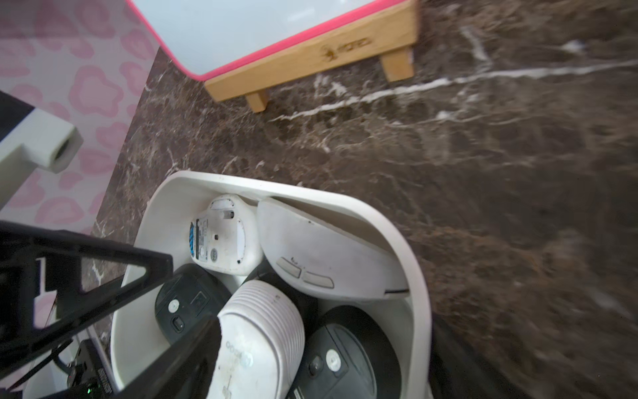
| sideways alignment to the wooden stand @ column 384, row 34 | 4.0 centimeters right |
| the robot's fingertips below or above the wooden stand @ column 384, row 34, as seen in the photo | below |
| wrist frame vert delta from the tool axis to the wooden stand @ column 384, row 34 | 11.1 centimeters up |
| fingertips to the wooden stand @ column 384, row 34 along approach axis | 10.1 centimeters |
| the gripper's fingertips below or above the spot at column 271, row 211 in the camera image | below |
